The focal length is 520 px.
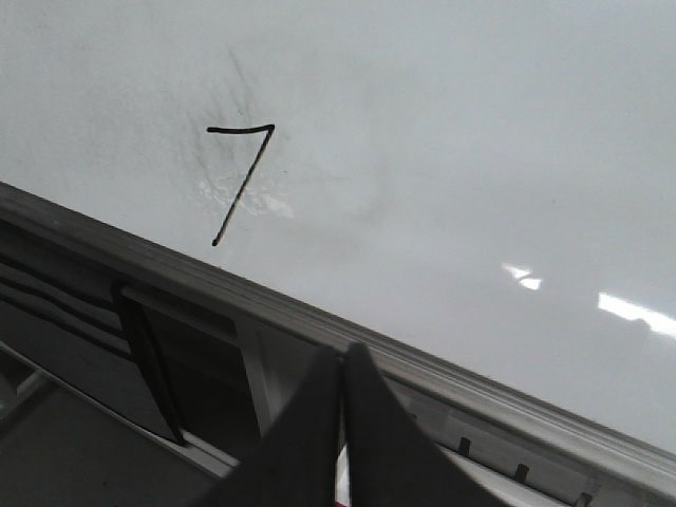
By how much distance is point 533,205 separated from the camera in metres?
0.246

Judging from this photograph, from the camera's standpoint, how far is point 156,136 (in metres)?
0.340

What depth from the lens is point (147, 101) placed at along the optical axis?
0.343 meters

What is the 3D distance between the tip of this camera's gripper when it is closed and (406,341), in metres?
0.158

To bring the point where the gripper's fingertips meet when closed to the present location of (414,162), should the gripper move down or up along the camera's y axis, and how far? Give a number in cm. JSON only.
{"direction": "up", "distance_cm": 7.4}

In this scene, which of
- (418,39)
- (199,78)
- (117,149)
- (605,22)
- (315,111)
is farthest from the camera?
(117,149)

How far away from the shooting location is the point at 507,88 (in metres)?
0.250

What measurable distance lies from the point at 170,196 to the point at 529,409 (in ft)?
0.798

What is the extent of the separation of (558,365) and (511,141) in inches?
4.25

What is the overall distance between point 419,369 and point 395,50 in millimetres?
167

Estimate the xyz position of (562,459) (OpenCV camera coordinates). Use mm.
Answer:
(104, 103, 247)

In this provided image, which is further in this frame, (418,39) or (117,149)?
(117,149)

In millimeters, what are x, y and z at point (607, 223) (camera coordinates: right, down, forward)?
(119, -9, 233)

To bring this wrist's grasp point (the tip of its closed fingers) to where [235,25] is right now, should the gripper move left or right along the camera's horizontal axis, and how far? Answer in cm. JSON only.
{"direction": "left", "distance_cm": 6.6}

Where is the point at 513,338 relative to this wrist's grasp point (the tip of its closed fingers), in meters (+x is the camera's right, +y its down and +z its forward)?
(0.082, 0.014, 0.132)

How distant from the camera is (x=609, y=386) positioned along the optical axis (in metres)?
0.233

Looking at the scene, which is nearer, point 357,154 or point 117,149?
point 357,154

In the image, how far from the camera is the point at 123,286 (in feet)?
1.576

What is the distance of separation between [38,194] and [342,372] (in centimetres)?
36.5

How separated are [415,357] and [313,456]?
0.203m

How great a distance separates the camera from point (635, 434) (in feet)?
0.751

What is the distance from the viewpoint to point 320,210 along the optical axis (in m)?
0.292

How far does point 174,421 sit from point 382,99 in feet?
1.693

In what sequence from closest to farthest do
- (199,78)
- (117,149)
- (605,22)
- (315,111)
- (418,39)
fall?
(605,22)
(418,39)
(315,111)
(199,78)
(117,149)

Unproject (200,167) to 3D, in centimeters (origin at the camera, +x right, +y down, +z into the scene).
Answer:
(-8.9, -4.7, 32.6)

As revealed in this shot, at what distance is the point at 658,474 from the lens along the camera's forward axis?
0.731ft

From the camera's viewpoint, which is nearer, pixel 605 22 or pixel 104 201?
pixel 605 22
